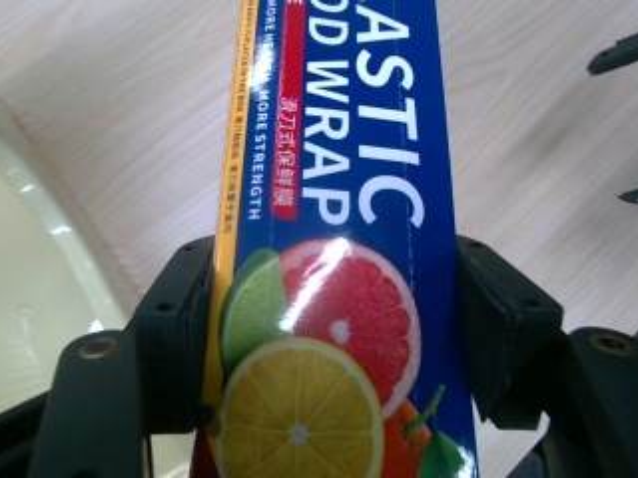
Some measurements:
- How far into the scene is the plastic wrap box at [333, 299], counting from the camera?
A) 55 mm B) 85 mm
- B) 85 mm
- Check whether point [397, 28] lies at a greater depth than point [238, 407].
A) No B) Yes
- B) Yes
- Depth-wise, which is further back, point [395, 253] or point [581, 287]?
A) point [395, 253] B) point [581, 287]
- B) point [581, 287]
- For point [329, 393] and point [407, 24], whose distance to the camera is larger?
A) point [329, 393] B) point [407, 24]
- B) point [407, 24]
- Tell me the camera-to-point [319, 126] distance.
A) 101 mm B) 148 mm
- A) 101 mm
